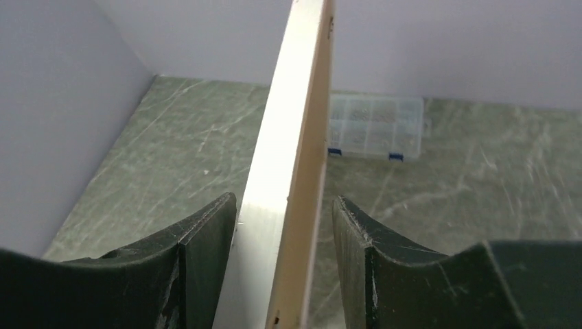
What's the distance between the spot at (x=516, y=92) and the spot at (x=126, y=63) in cm? Digits only.
=> 95.2
What's the distance between the spot at (x=206, y=29) and the spot at (x=51, y=31) in cm? Digits only.
=> 33.9
What's the distance between the spot at (x=390, y=32) and the spot at (x=567, y=253) in cm? Digits only.
=> 57.5
How much distance separates the camera from the spot at (x=516, y=92) in cm? Digits only.
=> 55.9
Please identify which of the spot at (x=206, y=29) and the spot at (x=390, y=32) is nearest the camera.
=> spot at (x=390, y=32)
